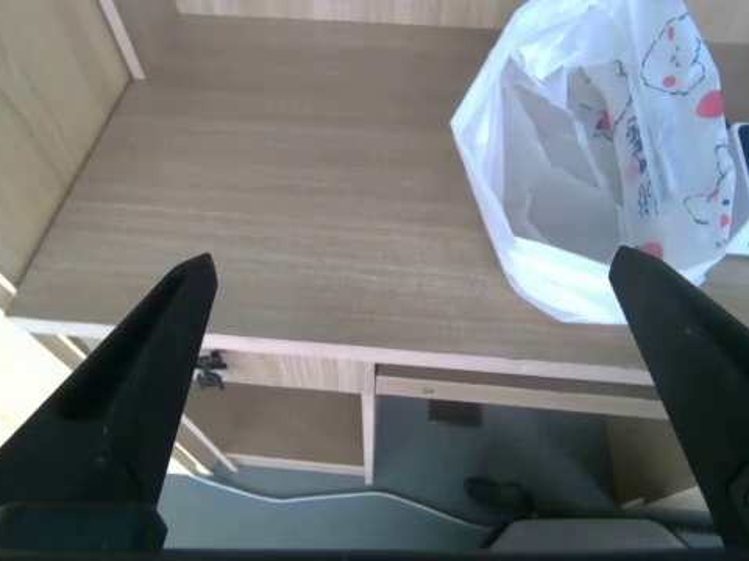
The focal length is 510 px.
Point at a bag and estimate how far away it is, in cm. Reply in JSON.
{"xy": [587, 123], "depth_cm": 54.4}
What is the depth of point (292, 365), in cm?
48.8
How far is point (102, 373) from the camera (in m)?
0.086
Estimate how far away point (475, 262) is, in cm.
45.7
